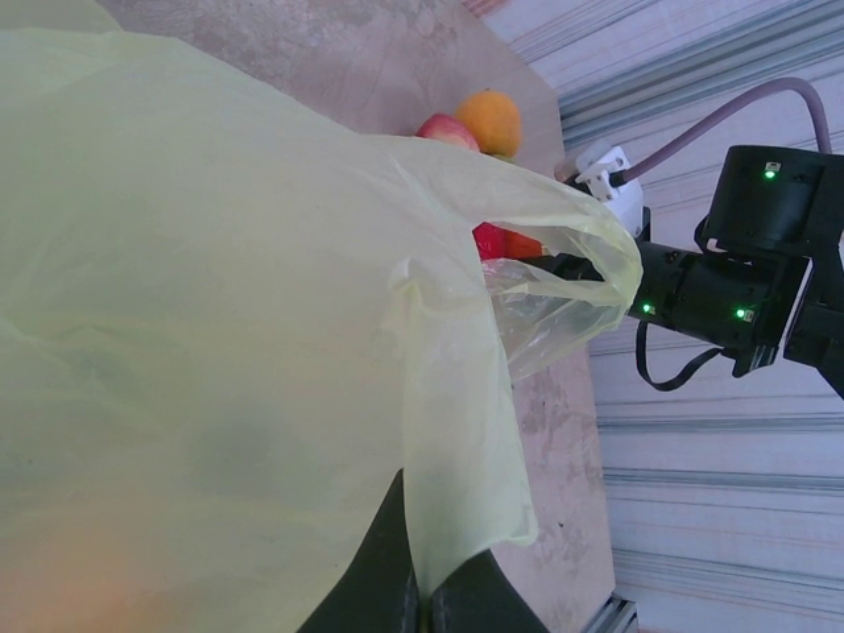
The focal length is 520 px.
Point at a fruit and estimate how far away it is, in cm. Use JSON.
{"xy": [488, 112], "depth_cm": 44.4}
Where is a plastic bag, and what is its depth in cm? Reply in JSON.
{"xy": [247, 317], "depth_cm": 27.8}
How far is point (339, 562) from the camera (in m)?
0.298
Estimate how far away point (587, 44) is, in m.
0.654
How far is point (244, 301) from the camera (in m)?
0.275
